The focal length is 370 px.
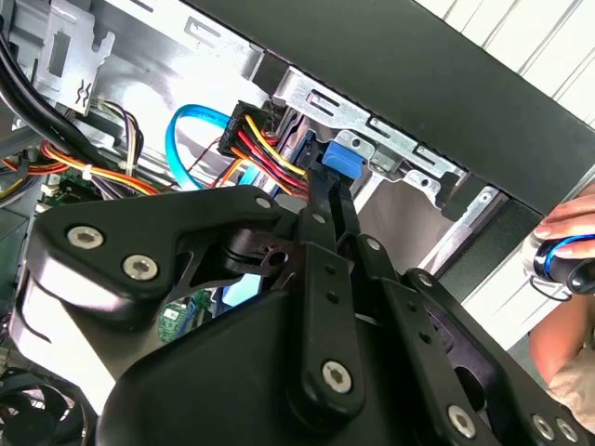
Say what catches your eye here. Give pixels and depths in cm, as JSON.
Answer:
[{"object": "disk", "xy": [342, 160], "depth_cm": 15.1}]

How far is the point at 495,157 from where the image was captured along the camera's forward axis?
0.452 ft

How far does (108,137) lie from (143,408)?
0.292 meters

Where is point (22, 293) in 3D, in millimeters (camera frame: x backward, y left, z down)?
(-74, 56, 15)

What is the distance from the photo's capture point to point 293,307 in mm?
83

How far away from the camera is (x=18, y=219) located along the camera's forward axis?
1.073 ft

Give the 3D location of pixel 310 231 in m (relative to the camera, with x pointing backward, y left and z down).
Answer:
(-0.115, -0.004, 0.003)

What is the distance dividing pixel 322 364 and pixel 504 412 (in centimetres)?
5.0

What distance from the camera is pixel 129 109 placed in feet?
0.968

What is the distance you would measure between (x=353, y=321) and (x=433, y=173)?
3.52 inches

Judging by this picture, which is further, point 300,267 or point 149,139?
point 149,139

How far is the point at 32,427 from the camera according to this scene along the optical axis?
314mm

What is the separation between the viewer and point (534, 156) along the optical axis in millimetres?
138

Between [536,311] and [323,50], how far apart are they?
41.5 cm

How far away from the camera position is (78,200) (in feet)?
0.984

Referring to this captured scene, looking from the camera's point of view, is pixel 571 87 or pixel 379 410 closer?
pixel 379 410

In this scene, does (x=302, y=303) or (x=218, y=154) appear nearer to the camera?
(x=302, y=303)

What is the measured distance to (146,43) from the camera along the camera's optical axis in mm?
271
